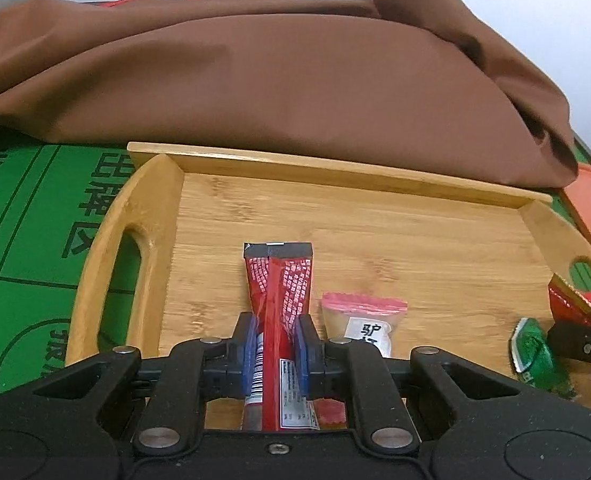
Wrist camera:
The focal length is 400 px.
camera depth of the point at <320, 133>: 12.0 inches.
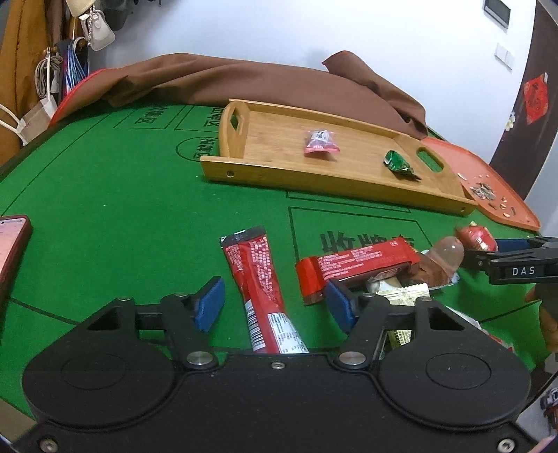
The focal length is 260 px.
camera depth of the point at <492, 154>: 44.3 inches.
